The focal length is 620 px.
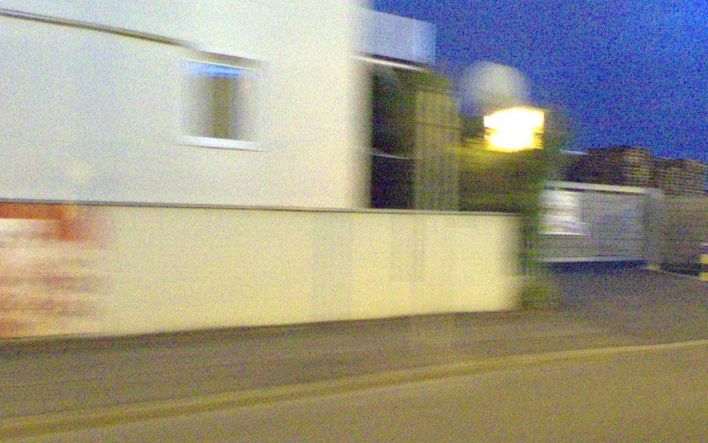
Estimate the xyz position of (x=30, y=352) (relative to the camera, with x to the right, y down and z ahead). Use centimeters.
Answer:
(-343, 136, 737)

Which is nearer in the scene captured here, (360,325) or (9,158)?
(360,325)

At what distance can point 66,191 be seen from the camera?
31.8ft

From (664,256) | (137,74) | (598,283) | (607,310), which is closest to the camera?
(137,74)

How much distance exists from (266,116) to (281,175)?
957mm

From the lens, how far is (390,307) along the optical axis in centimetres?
918

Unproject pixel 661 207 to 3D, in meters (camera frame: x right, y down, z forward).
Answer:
(9.03, -0.41, 17.19)

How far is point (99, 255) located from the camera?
7.62m

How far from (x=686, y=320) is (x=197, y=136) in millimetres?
8806

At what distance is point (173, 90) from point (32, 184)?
231 cm

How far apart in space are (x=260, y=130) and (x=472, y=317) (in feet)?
15.0

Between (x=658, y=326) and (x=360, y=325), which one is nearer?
(x=360, y=325)

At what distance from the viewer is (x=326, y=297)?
28.7 ft

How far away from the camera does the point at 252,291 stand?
833cm

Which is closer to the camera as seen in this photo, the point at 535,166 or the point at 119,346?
the point at 119,346

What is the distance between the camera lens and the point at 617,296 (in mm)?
12437

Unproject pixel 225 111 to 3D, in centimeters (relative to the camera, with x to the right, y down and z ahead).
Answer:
(-207, -175, 1095)

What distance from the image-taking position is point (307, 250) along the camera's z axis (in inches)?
341

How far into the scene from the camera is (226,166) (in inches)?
415

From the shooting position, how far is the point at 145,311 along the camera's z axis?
309 inches

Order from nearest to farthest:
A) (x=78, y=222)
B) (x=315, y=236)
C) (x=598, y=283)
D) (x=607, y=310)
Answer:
(x=78, y=222) → (x=315, y=236) → (x=607, y=310) → (x=598, y=283)

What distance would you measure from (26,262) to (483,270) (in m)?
6.08

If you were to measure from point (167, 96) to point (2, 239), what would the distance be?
3.67 meters
